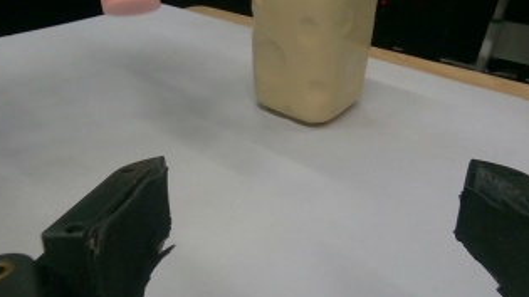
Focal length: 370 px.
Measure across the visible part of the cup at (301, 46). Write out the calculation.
Actual span ≈ 9.7 cm
Edge pixels: (252, 46), (368, 46)
Apparent span = 368 - 252 = 116 px
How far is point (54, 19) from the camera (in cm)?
72.4
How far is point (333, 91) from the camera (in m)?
0.297
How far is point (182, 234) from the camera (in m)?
0.216
